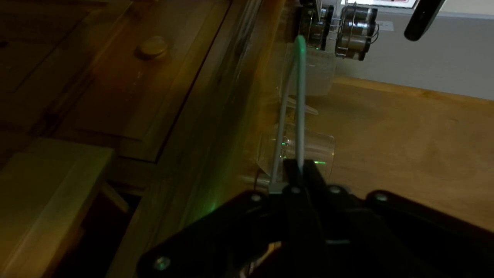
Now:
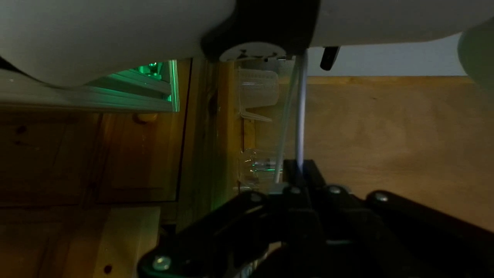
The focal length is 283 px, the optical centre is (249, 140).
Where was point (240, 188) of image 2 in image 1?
[256, 180]
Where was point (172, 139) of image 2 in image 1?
[176, 84]
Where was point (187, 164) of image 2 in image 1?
[186, 118]
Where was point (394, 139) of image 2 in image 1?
[478, 175]
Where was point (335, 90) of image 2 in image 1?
[403, 101]
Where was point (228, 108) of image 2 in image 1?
[262, 49]
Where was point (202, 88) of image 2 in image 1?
[233, 30]
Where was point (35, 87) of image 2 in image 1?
out of view
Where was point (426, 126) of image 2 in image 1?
out of view
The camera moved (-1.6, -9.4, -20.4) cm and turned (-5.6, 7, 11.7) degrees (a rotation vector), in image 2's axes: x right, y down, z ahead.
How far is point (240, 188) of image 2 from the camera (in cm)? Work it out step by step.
Match in image 1: (256, 180)
Lens distortion: small
With the camera's turn undone = (256, 180) rotated by (5.6, -7, -11.7) degrees = (227, 154)
Parallax in y = 154 - 188 = -34 px
Pixels from centre = 154 - 140 = 14 px
Depth = (focal length * move down - pixels from centre * move ahead) / parallax = (283 * (-9.4) - 14 * (-20.4)) / (-34) = (-2660.2 - (-285.6)) / (-34) = -2374.6 / (-34) = 69.8 cm
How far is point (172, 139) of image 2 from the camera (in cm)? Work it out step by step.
Match in image 1: (176, 84)
Lens distortion: small
With the camera's turn undone = (176, 84) rotated by (5.6, -7, -11.7) degrees = (122, 73)
Parallax in y = 73 - 139 = -66 px
Pixels from centre = 73 - 140 = -67 px
Depth = (focal length * move down - pixels from centre * move ahead) / parallax = (283 * (-9.4) - (-67) * (-20.4)) / (-66) = (-2660.2 - 1366.8) / (-66) = -4027 / (-66) = 61.0 cm
